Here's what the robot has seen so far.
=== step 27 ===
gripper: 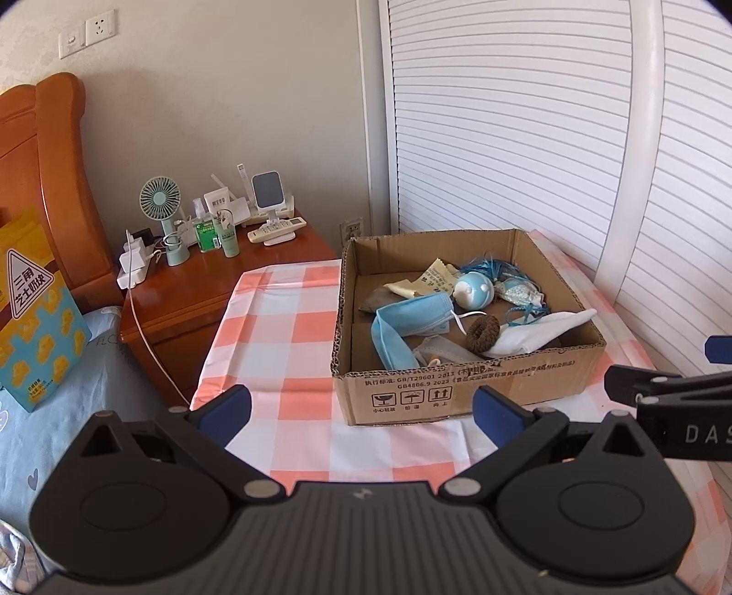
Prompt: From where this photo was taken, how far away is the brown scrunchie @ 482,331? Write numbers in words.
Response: thirty-four centimetres

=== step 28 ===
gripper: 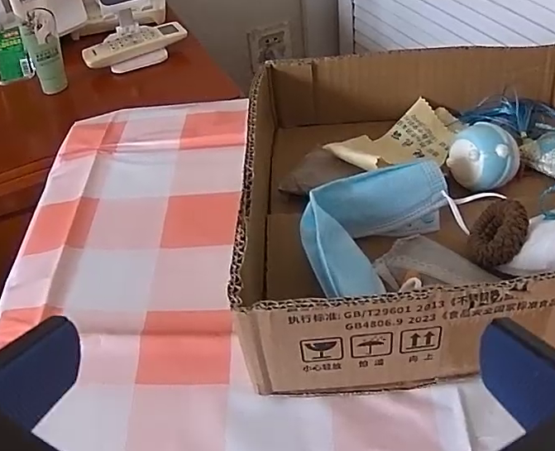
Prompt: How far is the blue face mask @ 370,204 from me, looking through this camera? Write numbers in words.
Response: thirty-six centimetres

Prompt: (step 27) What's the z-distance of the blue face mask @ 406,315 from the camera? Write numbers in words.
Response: thirty-five centimetres

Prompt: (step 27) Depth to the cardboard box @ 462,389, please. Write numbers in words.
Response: twenty-eight centimetres

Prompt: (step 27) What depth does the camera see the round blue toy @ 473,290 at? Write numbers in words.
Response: thirty-eight centimetres

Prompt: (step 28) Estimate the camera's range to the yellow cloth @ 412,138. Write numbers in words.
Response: forty-six centimetres

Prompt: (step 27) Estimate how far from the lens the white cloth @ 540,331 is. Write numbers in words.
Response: twenty-seven centimetres

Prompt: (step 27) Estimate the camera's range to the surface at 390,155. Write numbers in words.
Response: ninety-nine centimetres

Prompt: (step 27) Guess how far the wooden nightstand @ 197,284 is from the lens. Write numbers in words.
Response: sixty-four centimetres

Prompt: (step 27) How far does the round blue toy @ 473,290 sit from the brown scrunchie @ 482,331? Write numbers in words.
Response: six centimetres

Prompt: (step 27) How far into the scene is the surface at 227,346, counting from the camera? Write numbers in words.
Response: forty-one centimetres

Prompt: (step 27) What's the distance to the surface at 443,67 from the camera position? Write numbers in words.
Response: sixty-three centimetres

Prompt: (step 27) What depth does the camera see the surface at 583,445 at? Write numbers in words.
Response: eight centimetres

